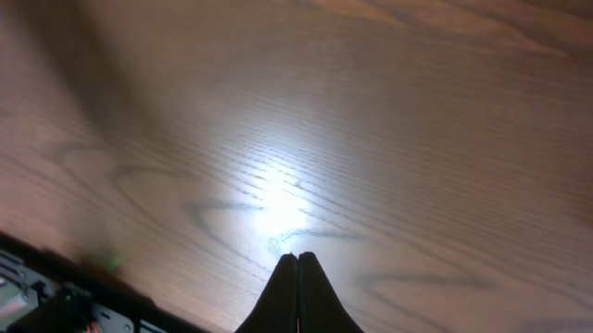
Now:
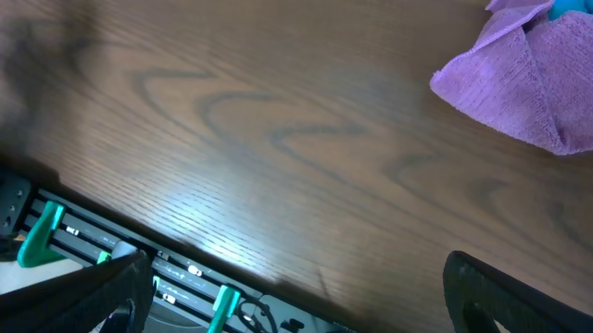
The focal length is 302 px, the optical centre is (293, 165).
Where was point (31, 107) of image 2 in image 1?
[105, 236]
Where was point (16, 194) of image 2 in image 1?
[126, 330]
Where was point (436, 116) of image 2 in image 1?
out of view
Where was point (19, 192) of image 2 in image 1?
[126, 327]
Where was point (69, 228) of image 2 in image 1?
out of view
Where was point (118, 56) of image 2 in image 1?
[166, 186]
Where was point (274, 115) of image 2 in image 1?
[362, 258]
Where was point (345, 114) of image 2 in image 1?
[459, 261]
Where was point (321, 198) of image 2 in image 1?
out of view
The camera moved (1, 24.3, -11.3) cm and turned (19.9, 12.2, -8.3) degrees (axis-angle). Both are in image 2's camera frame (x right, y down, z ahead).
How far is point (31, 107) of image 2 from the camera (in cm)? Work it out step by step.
Match in image 1: (105, 236)
Lens distortion: small
With the camera's turn undone = (105, 236) rotated by (-19.9, -12.2, 8.3) degrees = (-66, 345)
Shift in y = 345 − 107 = 238 px
Pixels from centre = 345 − 165 = 180 px
Depth = (focal length × move down − pixels from centre × move ahead) / shift = (302 × 24.3 − 180 × (-11.3)) / 238 = (7338.6 − (-2034)) / 238 = 9372.6 / 238 = 39.4 cm
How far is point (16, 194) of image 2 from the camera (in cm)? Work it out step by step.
Match in image 1: (126, 330)
Lens distortion: small
With the camera's turn undone = (126, 330) rotated by (-19.9, -12.2, 8.3) degrees = (-104, 518)
Shift in y = 518 − 194 = 324 px
Pixels from centre = 518 − 165 = 353 px
Depth = (focal length × move down − pixels from centre × move ahead) / shift = (302 × 24.3 − 353 × (-11.3)) / 324 = (7338.6 − (-3988.9)) / 324 = 11327.5 / 324 = 35.0 cm
